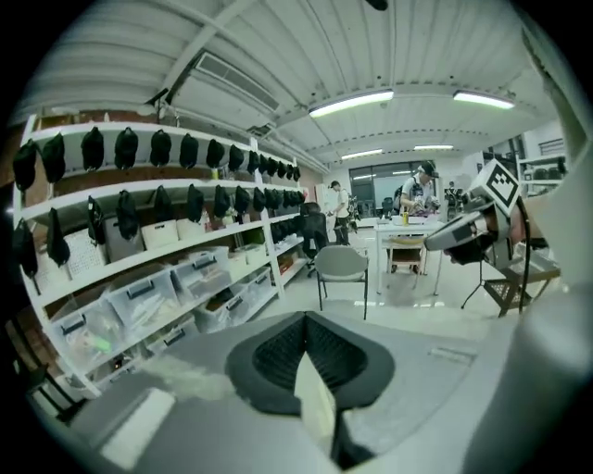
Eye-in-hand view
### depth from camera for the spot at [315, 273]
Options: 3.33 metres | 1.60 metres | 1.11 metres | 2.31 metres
2.31 metres

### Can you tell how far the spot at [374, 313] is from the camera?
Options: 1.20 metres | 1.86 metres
1.20 metres

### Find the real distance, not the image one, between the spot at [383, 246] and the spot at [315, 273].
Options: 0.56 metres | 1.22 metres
1.22 metres

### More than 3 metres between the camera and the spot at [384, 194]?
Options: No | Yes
Yes

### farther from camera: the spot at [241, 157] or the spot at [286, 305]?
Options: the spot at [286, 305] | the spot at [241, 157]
the spot at [286, 305]

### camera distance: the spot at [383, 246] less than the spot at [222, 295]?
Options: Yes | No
No

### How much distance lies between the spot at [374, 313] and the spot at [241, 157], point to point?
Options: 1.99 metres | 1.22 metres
1.99 metres

